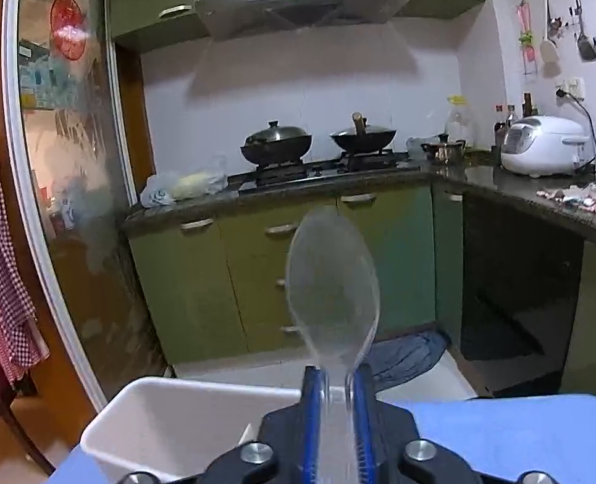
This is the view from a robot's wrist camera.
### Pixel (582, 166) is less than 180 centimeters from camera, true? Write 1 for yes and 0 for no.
1

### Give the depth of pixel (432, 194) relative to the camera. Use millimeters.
1499 millimeters

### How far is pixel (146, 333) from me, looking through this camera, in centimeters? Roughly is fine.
155 centimeters

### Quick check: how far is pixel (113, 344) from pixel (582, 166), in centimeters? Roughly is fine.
181 centimeters

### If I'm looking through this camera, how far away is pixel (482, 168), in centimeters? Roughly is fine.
142 centimeters

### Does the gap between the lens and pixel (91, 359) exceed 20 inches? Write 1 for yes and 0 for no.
1

